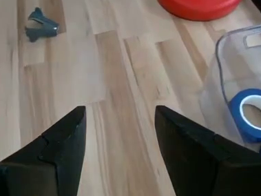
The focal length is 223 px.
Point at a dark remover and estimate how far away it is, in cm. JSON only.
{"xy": [41, 24], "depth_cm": 38.3}
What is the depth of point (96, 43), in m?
0.369
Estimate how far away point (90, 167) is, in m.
0.279
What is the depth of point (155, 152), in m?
0.280
